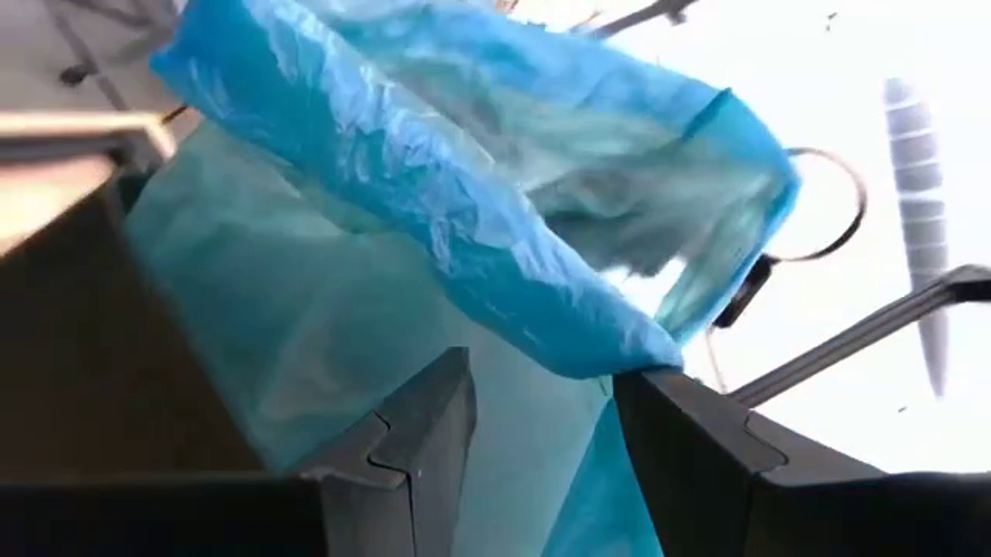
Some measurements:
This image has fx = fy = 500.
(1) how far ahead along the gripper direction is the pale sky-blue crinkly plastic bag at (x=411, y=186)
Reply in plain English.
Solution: 7 millimetres more.
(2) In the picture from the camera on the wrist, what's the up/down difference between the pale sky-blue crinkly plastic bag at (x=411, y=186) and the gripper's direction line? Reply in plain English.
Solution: Go 39 millimetres up.
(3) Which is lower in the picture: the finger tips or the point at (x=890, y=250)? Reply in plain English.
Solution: The finger tips are lower in the picture.
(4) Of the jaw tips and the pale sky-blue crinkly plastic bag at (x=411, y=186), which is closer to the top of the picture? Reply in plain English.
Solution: The pale sky-blue crinkly plastic bag at (x=411, y=186) is closer to the top edge than the jaw tips.
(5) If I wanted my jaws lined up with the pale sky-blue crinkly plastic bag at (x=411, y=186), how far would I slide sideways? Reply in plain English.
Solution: For the pale sky-blue crinkly plastic bag at (x=411, y=186): 28 millimetres left.
